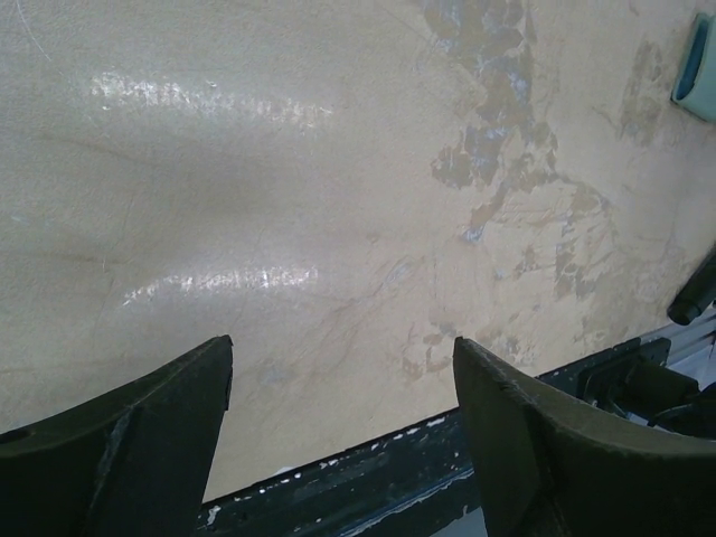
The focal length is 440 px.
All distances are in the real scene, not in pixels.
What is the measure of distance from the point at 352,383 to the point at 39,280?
6.82 inches

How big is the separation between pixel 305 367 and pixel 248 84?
15.1cm

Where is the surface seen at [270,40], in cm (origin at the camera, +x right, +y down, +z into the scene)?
(-4.2, -10.2, 19.1)

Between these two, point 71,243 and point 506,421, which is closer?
point 506,421

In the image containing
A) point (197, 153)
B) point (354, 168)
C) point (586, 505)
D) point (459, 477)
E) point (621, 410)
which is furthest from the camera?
point (621, 410)

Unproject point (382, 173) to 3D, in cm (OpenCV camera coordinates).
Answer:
(0.9, -5.5, 24.3)

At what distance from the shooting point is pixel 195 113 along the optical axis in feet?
0.596

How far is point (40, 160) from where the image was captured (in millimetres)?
157

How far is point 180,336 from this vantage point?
20.4 centimetres

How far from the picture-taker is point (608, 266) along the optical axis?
0.424 m

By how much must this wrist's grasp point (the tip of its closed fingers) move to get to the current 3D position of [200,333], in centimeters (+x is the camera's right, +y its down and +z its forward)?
(-7.1, 0.5, 6.1)

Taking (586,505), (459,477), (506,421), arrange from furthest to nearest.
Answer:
1. (459,477)
2. (506,421)
3. (586,505)

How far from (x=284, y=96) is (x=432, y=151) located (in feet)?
0.320

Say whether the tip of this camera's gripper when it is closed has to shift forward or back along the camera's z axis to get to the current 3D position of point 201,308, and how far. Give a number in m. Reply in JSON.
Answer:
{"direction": "forward", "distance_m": 0.058}

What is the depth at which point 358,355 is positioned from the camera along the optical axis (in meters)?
0.270

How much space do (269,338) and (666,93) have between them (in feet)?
1.377

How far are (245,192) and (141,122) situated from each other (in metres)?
0.051

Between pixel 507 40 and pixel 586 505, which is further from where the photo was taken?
pixel 507 40

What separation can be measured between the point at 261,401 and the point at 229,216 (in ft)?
0.340

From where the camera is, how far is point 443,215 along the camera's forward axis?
279 mm

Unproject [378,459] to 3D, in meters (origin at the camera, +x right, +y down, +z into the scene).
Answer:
(0.009, 0.131, 0.304)

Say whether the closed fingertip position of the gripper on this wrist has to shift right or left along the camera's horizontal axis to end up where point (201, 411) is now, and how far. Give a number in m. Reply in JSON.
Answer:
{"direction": "left", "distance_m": 0.036}

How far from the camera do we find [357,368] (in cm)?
27.4

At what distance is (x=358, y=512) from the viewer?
12.00 inches

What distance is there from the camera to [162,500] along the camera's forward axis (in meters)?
0.093

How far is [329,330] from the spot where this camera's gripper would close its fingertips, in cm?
10.5

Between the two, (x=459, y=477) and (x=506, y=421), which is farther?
(x=459, y=477)
